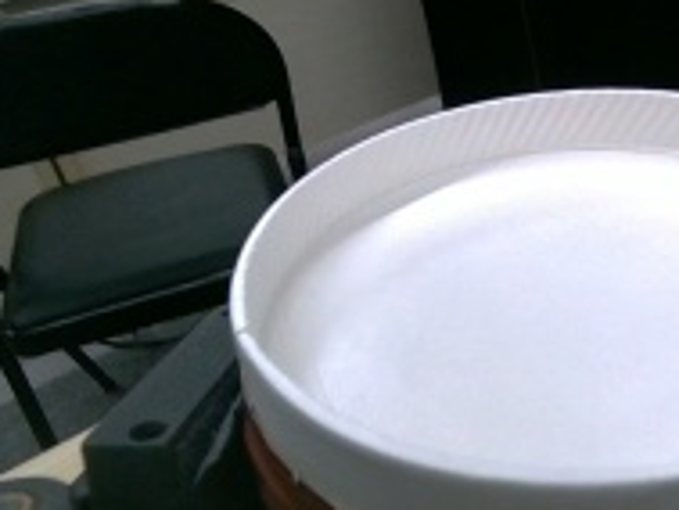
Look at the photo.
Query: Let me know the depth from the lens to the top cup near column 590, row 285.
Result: 7.5 centimeters.
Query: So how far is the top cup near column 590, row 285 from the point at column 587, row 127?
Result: 3.2 centimeters.
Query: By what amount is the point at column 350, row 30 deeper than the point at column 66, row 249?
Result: 48.8 centimeters.
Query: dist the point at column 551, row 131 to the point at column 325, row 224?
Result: 3.4 centimeters.
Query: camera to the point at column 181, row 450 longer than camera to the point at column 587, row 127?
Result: No.
